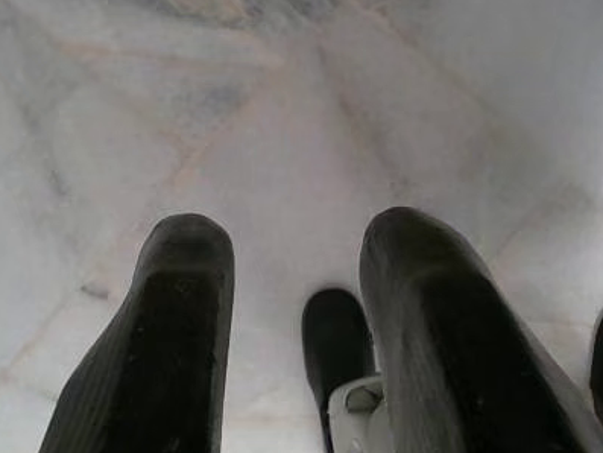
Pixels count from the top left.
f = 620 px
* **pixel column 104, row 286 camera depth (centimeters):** 66.2
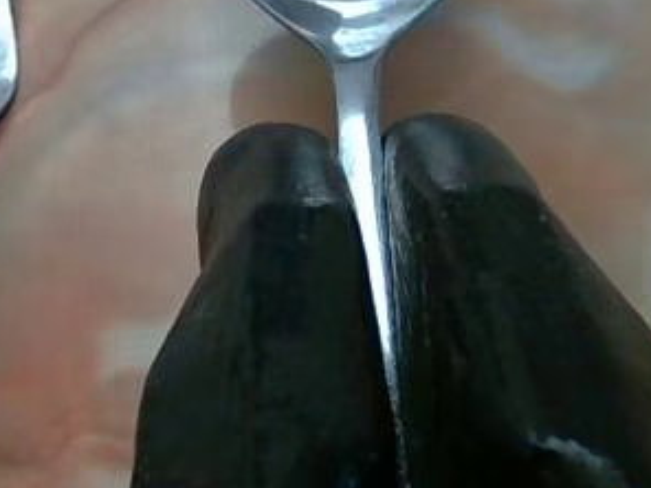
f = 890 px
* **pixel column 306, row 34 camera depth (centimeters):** 12.0
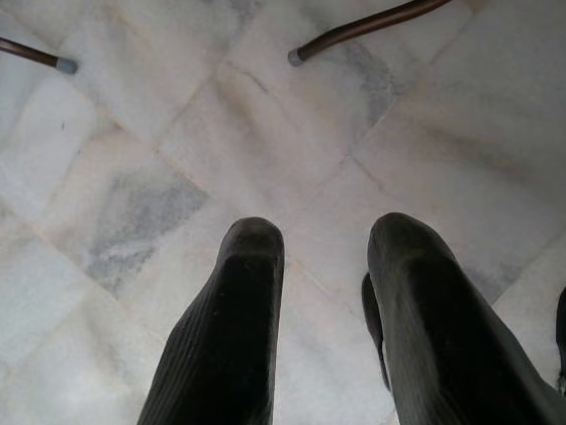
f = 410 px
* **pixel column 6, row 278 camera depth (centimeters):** 77.4
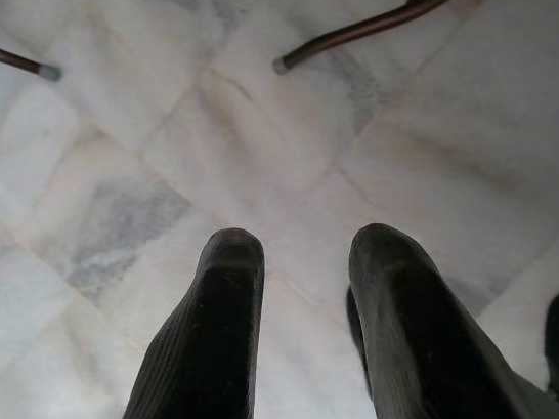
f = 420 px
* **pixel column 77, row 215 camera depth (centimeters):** 73.4
